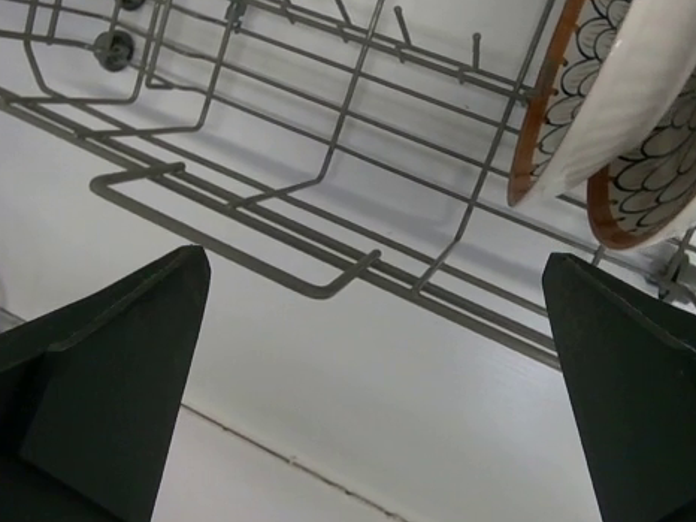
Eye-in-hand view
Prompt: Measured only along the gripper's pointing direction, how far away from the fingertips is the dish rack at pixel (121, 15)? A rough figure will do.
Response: Approximately 14 in.

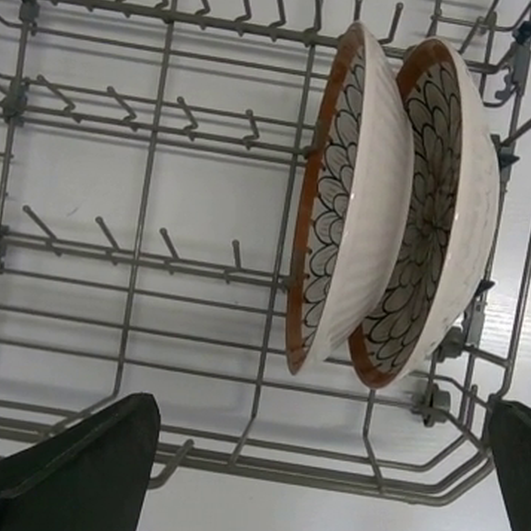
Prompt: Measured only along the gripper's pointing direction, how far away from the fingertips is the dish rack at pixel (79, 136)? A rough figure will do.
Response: Approximately 13 in.

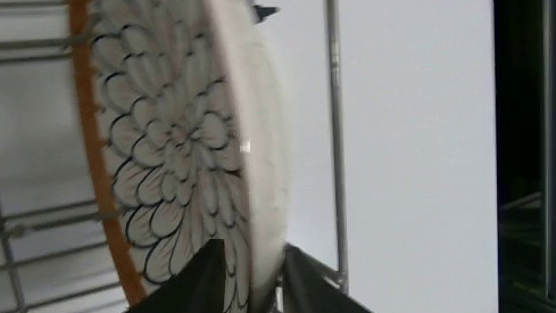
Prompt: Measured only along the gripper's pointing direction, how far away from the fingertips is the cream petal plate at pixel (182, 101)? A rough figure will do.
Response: Approximately 3 in.

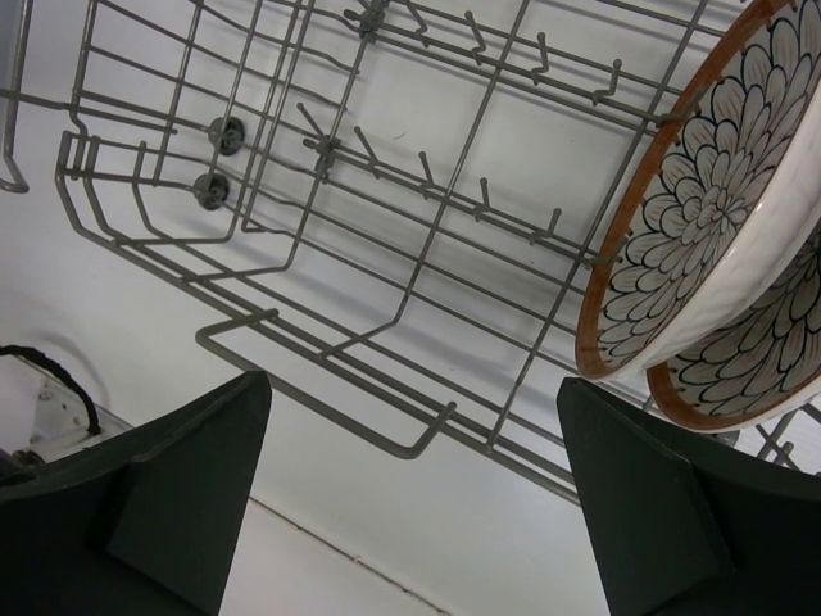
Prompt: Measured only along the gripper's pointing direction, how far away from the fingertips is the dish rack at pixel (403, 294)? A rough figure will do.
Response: Approximately 9 in.

